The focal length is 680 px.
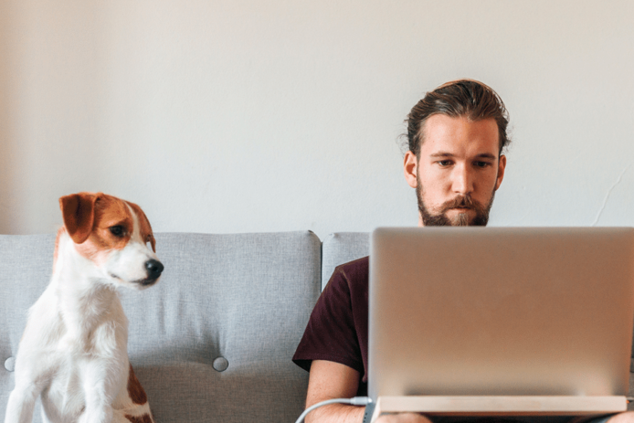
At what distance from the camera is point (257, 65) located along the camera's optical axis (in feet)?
6.04

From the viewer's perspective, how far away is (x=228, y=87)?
184 centimetres

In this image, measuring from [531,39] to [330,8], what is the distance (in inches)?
21.2

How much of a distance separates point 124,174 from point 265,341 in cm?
64

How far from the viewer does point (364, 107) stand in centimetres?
181

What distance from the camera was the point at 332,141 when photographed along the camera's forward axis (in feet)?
5.92

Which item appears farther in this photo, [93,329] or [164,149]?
[164,149]

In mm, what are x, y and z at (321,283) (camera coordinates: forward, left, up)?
(1543, -10, -163)

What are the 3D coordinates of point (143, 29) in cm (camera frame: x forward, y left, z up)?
(186, 45, 47)

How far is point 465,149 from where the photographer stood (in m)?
1.50

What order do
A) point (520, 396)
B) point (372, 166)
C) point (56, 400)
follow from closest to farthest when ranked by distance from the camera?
point (520, 396) → point (56, 400) → point (372, 166)

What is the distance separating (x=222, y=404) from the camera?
1.43 m

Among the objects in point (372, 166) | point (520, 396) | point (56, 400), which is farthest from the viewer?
point (372, 166)

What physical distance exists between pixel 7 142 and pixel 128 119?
311mm

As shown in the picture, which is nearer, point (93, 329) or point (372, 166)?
point (93, 329)

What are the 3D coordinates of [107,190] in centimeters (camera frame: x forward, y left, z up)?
(183, 54, 5)

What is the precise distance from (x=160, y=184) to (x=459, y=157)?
790mm

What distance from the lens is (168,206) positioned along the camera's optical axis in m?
1.82

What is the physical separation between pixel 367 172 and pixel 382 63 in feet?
0.95

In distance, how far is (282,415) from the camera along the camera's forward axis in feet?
4.68

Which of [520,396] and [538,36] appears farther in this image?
[538,36]

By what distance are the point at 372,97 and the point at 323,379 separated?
801 millimetres

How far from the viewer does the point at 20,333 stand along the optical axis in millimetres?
1478
